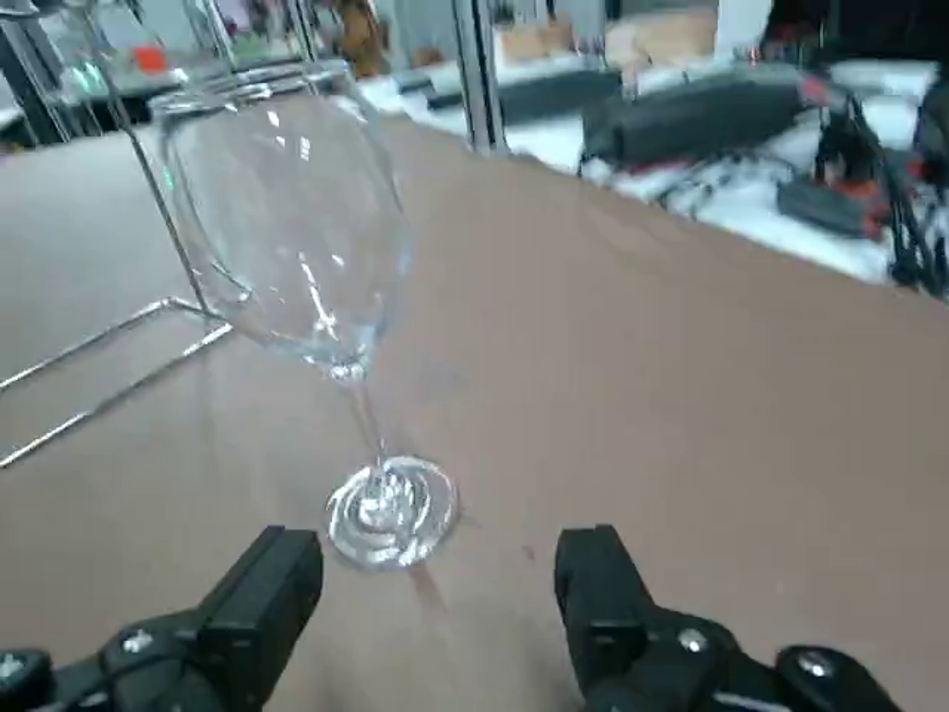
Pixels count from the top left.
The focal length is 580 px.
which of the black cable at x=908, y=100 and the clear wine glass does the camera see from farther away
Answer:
the black cable
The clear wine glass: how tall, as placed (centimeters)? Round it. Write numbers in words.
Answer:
twenty centimetres
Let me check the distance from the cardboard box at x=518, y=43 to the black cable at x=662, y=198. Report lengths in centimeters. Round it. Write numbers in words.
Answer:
one hundred twenty centimetres
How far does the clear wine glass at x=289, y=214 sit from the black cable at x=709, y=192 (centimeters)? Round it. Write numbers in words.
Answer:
fifty-two centimetres
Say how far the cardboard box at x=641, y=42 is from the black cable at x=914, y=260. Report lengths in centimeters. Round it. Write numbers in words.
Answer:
one hundred eight centimetres
